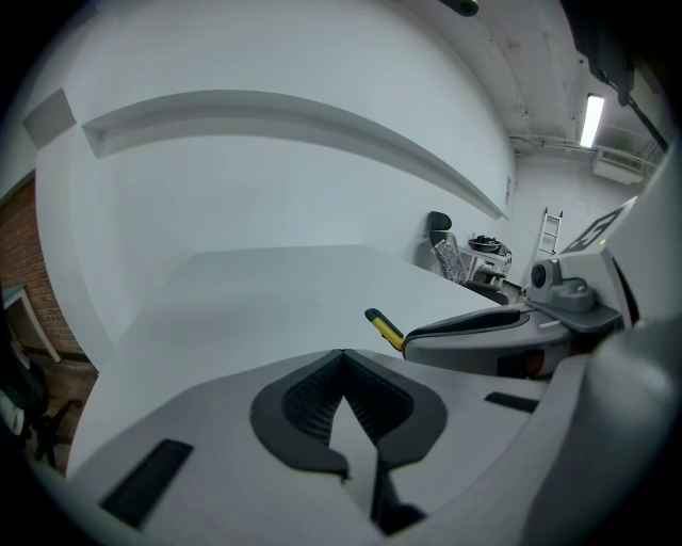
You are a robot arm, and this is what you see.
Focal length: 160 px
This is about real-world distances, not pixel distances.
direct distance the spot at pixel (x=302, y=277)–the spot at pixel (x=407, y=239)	1089mm
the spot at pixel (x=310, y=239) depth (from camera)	927mm
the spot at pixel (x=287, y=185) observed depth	761mm
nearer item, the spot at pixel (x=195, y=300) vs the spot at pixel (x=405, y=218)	the spot at pixel (x=195, y=300)
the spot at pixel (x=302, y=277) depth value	516mm
